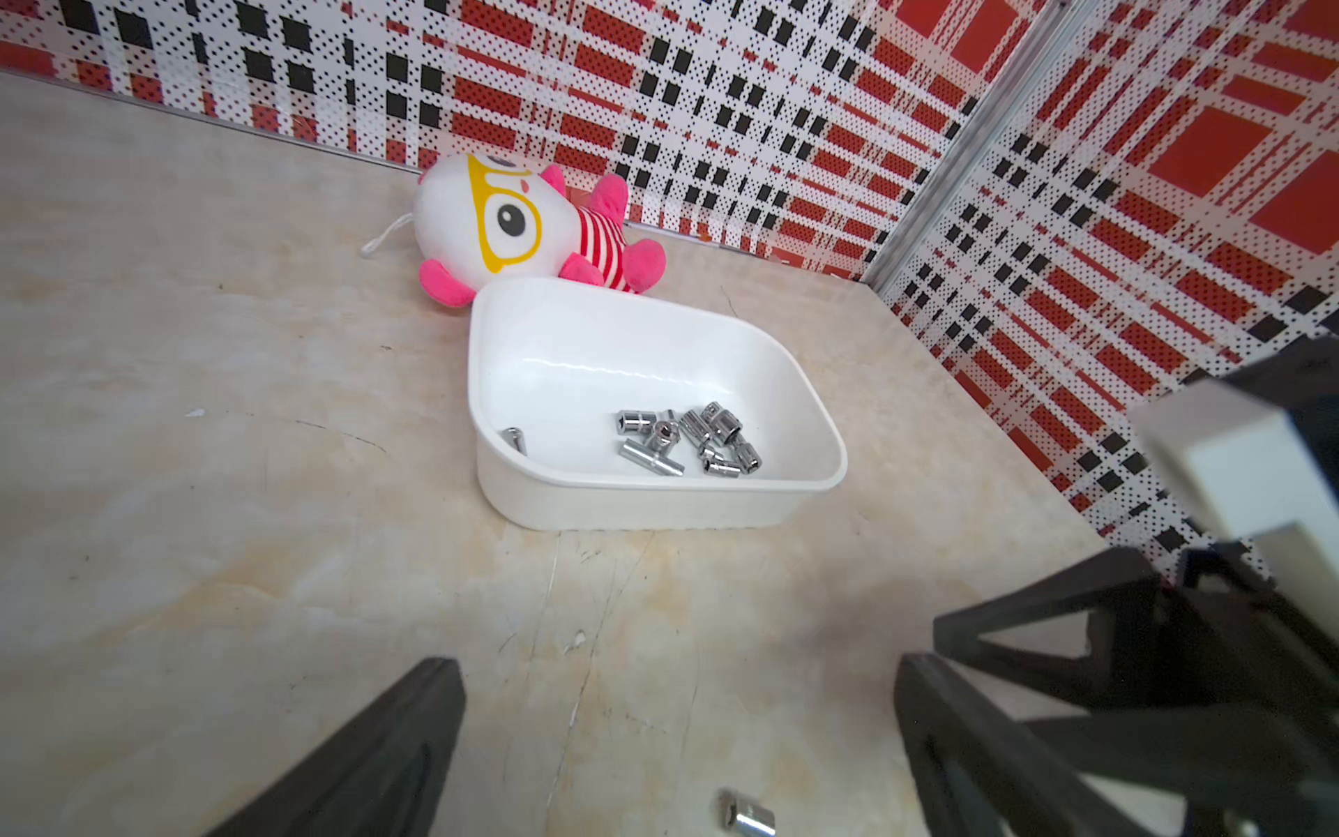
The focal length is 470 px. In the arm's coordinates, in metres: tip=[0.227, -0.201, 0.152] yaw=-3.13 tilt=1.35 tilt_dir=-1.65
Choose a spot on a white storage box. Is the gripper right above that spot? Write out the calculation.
White storage box: pixel (579, 353)
Where the gripper would land: (532, 833)
Error right in the picture ≈ -0.030 m (measured in the arm's xy plane; from this camera angle, the point appears right of the landing spot)
Error up in the picture ≈ 0.263 m
Picture right, in the arm's axes = (cos(yaw), sin(yaw)) = (cos(-3.13), sin(-3.13)) = (-1.000, -0.012)
Picture up, in the arm's axes = (-sin(yaw), cos(yaw)) = (0.012, -1.000)
Move = error right × picture right + error up × picture up = -0.030 × (-1.000, -0.012) + 0.263 × (0.012, -1.000) = (0.033, -0.263) m
New position = tip + move = (0.227, -0.201) + (0.033, -0.263) = (0.260, -0.464) m
Distance to move = √(0.033² + (-0.263)²) = 0.265 m
Lined up (within 0.02 m)? 0.265 ≥ 0.02, so no
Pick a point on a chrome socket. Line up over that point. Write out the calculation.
Chrome socket: pixel (634, 451)
Where the gripper would land: (532, 833)
Error right in the picture ≈ 0.024 m
Error up in the picture ≈ 0.195 m
Picture right, in the arm's axes = (cos(yaw), sin(yaw)) = (cos(-3.13), sin(-3.13)) = (-1.000, -0.012)
Picture up, in the arm's axes = (-sin(yaw), cos(yaw)) = (0.012, -1.000)
Move = error right × picture right + error up × picture up = 0.024 × (-1.000, -0.012) + 0.195 × (0.012, -1.000) = (-0.022, -0.195) m
New position = tip + move = (0.227, -0.201) + (-0.022, -0.195) = (0.205, -0.396) m
Distance to move = √((-0.022)² + (-0.195)²) = 0.196 m
Already lined up (within 0.02 m)? 0.196 ≥ 0.02, so no
